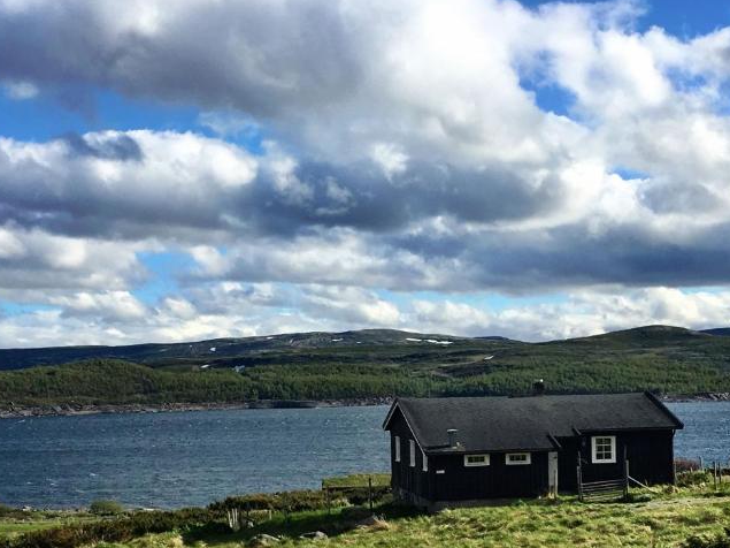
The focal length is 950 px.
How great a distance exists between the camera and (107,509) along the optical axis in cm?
8004

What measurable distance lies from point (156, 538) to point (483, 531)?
47.8 feet

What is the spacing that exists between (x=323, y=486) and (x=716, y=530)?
5004cm

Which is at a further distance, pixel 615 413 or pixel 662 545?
pixel 615 413

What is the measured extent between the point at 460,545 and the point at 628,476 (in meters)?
19.3

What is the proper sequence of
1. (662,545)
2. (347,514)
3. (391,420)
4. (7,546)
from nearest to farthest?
(662,545) → (7,546) → (347,514) → (391,420)

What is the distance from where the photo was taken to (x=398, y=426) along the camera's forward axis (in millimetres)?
52788

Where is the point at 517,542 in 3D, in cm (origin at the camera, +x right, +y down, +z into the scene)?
(519, 912, 3182)

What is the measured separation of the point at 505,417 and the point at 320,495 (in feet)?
44.9

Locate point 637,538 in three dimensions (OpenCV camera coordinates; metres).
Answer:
(8.95, 8.69, 30.60)

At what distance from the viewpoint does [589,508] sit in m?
40.2

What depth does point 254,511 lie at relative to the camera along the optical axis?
4942cm

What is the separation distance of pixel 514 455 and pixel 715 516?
14233 millimetres

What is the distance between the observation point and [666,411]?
50.5 m

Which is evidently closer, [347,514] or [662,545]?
[662,545]

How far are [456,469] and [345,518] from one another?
20.3ft

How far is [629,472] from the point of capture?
4882cm

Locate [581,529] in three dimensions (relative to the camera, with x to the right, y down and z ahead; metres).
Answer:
(7.89, 9.32, 34.14)

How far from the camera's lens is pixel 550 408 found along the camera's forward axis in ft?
167

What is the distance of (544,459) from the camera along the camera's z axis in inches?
1870

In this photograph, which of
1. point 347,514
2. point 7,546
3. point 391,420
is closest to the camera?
point 7,546

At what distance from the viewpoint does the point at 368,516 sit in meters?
43.8

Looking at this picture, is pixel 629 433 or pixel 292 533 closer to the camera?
pixel 292 533
